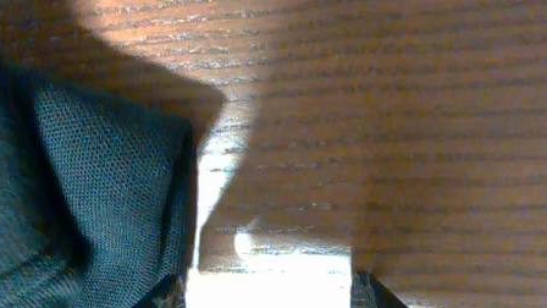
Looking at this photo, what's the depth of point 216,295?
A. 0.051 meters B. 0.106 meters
B
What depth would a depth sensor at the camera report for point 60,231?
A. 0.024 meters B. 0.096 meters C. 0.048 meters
B
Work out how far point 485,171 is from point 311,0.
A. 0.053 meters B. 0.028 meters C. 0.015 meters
A
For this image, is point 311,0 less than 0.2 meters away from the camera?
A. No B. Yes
B
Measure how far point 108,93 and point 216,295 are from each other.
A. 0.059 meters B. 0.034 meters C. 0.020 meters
A
